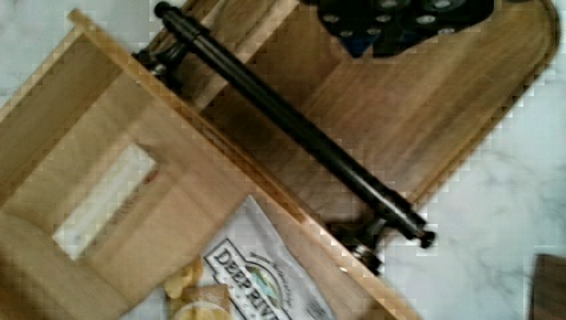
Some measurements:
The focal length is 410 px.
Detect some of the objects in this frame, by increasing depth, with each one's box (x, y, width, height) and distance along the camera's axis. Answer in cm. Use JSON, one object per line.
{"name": "snack bag", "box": [198, 196, 137, 124], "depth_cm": 35.5}
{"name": "white rectangular block", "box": [53, 144, 105, 116], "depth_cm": 37.4}
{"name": "wooden tray", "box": [180, 0, 378, 221], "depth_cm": 39.1}
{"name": "wooden drawer", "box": [0, 11, 418, 309], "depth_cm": 40.6}

